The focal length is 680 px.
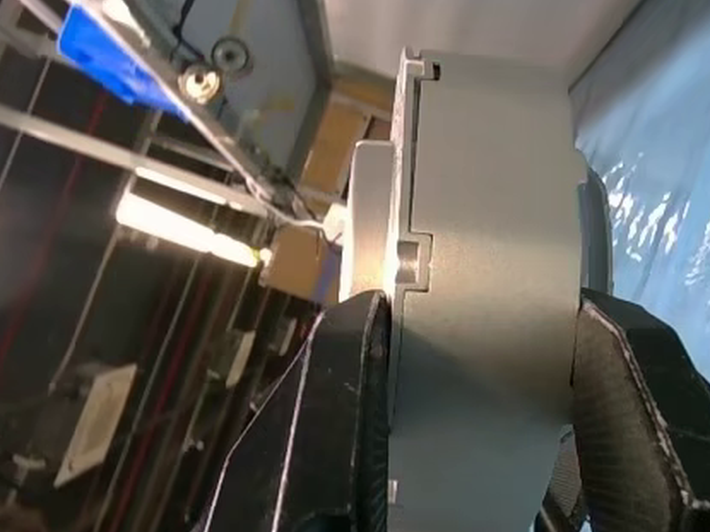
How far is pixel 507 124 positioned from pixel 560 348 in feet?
0.111

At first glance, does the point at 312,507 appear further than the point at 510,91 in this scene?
No

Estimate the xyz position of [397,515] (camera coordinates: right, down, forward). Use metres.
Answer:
(0.007, 0.040, 0.107)

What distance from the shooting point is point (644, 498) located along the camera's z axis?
0.066 metres

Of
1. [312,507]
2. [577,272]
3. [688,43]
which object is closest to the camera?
[312,507]

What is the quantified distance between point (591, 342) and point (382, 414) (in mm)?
29

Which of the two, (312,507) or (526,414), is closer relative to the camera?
(312,507)

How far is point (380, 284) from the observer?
0.101 meters

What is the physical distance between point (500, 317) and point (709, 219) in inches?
13.91

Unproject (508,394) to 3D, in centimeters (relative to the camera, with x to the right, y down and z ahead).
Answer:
(2.1, 1.8, 9.1)

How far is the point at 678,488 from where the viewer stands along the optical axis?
0.199ft

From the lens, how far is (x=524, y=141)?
0.097 m

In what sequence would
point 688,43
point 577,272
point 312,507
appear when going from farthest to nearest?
point 688,43, point 577,272, point 312,507

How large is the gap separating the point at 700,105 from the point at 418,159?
45.1 cm

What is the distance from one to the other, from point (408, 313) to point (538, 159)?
30 millimetres

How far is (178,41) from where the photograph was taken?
0.563 meters

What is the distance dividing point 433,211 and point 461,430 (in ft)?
0.101

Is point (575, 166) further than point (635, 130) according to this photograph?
No

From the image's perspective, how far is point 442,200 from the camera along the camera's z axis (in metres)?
0.092

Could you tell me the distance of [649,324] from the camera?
80 mm

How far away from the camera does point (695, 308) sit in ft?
1.187

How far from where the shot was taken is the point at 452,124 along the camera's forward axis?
9.7 cm

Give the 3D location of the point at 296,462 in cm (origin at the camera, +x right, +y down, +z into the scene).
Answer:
(-0.5, 1.9, 6.6)
